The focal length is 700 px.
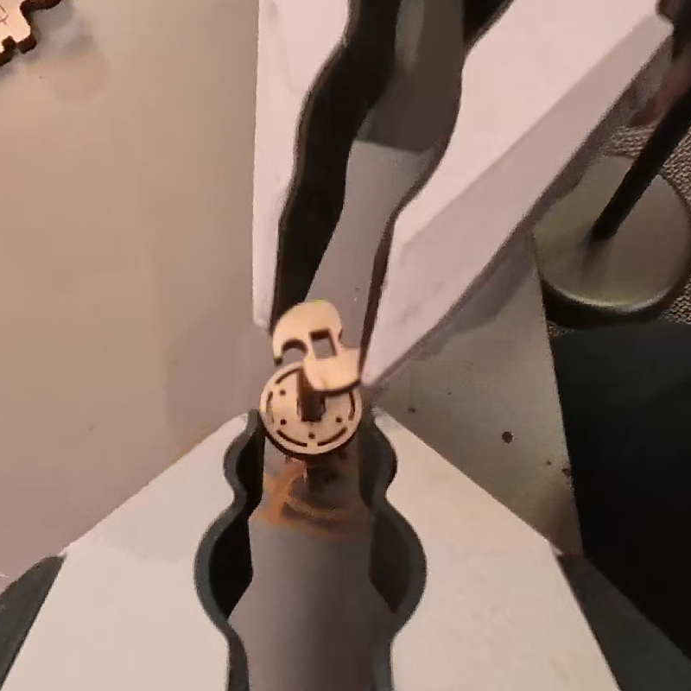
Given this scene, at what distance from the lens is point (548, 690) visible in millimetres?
70

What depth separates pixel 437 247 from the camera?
114 millimetres

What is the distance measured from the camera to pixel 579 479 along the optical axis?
226 mm

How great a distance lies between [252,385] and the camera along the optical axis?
175 millimetres

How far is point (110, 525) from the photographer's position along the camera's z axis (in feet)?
0.312

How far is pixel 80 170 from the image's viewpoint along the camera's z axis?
0.652 ft
